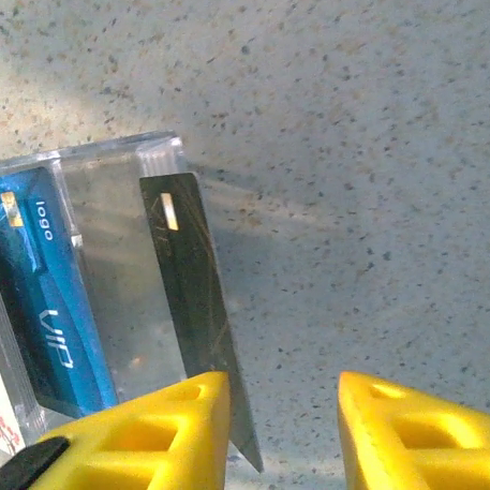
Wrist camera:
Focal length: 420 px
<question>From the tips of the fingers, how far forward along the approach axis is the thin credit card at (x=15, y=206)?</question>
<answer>0.044 meters along the approach axis.</answer>
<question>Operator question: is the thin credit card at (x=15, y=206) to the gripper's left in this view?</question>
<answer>Yes.</answer>
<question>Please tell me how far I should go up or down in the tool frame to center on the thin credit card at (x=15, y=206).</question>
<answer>Move the gripper 0.027 meters up.</answer>
